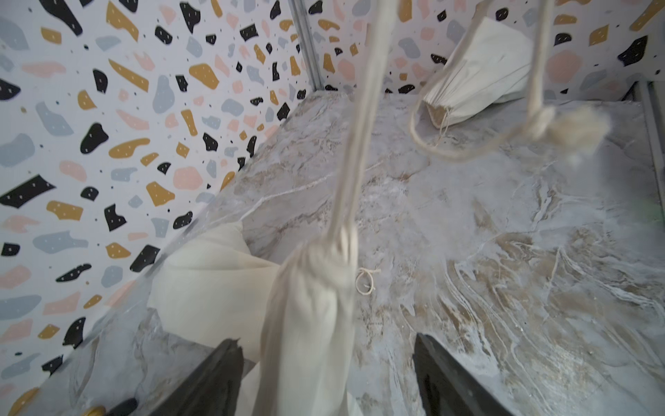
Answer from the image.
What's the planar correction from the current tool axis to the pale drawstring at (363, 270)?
5.4 cm to the right and 14.1 cm down
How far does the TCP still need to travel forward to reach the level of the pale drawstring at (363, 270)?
21.8 cm
